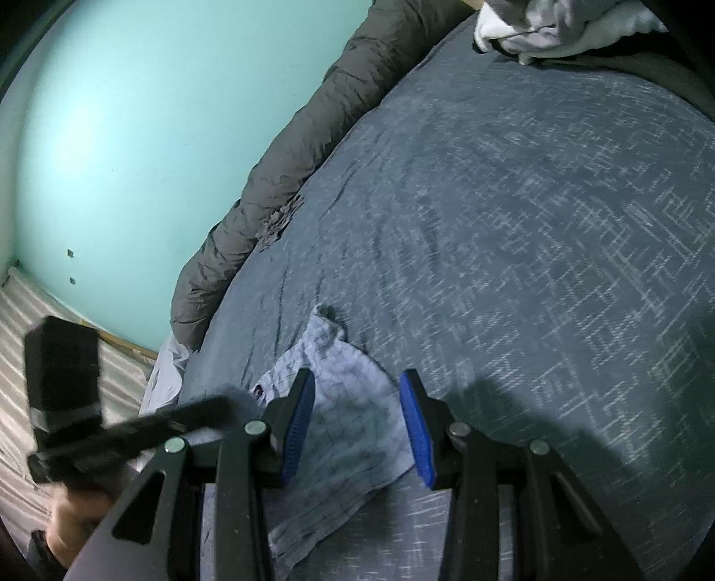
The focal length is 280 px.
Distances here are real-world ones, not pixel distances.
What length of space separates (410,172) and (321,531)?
38.7 cm

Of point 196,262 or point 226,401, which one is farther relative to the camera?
point 196,262

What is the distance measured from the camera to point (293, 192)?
0.81 metres

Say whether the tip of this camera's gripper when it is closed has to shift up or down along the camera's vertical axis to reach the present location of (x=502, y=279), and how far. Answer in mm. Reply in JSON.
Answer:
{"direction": "up", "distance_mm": 54}

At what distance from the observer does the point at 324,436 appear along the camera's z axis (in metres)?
0.22

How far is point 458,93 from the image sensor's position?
11.95 inches

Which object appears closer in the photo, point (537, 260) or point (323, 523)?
point (537, 260)

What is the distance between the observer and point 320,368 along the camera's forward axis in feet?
0.86

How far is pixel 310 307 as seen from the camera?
361 mm

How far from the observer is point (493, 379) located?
13.0 cm

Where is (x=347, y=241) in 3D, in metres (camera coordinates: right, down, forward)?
(-0.014, -0.090, 0.368)

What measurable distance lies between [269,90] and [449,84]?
85.1cm

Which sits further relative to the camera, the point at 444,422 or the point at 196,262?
the point at 196,262

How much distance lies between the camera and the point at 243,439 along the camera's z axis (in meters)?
0.07

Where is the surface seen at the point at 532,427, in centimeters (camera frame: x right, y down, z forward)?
(8.0, 5.5, 9.9)

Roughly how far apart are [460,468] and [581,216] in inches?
5.84

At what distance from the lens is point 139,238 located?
3.790 feet

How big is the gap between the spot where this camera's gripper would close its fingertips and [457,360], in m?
0.07

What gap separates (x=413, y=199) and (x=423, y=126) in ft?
0.58

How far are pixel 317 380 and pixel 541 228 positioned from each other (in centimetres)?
22.9

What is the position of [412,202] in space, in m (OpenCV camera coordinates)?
(0.059, -0.114, 0.280)

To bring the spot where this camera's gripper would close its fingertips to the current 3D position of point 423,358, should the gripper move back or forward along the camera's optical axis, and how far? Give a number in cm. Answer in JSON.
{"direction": "forward", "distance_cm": 5.3}

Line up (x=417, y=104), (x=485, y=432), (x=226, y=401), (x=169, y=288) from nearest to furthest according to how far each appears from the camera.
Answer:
(x=485, y=432)
(x=226, y=401)
(x=417, y=104)
(x=169, y=288)

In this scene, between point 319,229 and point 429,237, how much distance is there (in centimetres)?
30.4

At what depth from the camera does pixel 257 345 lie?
0.48 metres

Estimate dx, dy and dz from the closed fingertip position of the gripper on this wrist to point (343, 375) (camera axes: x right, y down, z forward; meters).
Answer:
(-0.014, 0.023, 0.111)

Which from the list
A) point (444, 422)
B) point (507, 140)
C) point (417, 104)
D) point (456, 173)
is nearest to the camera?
point (444, 422)
